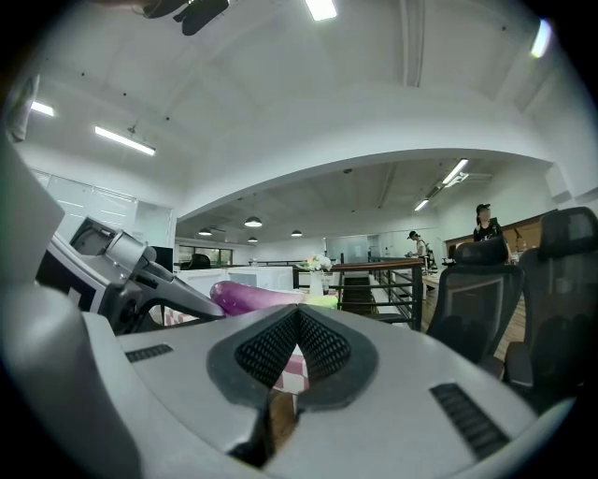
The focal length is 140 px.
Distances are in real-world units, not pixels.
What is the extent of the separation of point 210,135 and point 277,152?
1793 millimetres

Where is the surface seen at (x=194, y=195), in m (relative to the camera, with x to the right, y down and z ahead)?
(-2.482, -0.989, 2.809)

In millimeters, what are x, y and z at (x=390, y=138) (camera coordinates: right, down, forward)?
(1041, -1134, 1272)

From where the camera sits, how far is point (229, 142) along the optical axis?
94.28 inches

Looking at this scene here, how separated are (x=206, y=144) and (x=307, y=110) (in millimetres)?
2339

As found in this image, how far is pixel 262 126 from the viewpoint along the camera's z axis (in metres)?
2.044

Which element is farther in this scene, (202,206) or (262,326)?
(202,206)

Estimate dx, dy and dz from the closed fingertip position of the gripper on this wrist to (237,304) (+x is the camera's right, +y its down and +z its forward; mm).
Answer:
(-73, 34, 57)

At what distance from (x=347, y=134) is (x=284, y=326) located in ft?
6.661

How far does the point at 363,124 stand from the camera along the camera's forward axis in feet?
4.623

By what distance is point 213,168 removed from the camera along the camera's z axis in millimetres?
2575

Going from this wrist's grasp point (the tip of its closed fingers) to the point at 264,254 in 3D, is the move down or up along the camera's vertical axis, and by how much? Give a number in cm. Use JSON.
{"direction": "down", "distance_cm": 74.0}

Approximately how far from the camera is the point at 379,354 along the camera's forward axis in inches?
1.79

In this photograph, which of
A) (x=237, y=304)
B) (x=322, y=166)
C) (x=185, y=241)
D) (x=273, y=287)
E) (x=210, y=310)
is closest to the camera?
(x=210, y=310)

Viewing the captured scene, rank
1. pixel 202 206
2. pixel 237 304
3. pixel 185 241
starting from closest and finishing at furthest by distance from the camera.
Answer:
pixel 237 304 → pixel 202 206 → pixel 185 241

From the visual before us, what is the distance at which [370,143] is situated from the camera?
1.360m

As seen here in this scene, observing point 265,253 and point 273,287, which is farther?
point 265,253

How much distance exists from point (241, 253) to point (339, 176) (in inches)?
198.90

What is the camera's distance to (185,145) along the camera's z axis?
2340 millimetres

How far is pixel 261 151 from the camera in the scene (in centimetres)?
202.9

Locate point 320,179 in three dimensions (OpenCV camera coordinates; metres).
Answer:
(0.585, -1.613, 3.751)

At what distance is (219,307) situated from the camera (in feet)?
0.475

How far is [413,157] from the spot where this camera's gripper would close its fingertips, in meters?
2.018

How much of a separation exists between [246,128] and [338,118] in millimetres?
1709

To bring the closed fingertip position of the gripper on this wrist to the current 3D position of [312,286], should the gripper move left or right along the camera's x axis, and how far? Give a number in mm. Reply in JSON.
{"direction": "right", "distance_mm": 90}

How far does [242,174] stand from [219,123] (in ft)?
4.213

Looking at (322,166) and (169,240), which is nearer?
(322,166)
